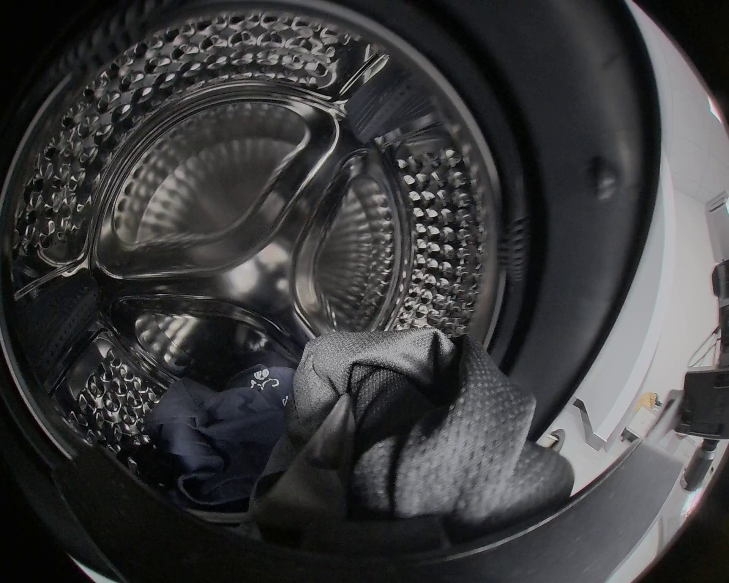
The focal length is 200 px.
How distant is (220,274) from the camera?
0.698ft

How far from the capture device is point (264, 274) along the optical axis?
23.8cm

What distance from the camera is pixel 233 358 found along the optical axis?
294mm

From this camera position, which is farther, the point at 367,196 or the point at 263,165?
the point at 367,196

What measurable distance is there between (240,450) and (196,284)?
20.1 cm

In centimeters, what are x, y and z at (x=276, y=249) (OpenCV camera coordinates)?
(-11.0, -5.3, 23.4)

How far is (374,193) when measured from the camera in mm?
307

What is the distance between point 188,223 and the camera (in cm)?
18.2

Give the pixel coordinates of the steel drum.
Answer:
(228,189)

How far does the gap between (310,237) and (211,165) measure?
0.540ft

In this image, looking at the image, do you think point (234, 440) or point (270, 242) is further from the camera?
point (270, 242)

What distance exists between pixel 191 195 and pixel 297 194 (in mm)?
138

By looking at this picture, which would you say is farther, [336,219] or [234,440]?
[336,219]

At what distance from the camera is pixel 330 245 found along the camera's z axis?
0.283 metres

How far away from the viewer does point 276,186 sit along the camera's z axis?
21.7 cm

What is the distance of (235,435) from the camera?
155 mm

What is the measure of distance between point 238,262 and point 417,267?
279 millimetres

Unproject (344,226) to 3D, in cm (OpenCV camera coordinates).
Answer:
(-3.0, -9.9, 29.2)
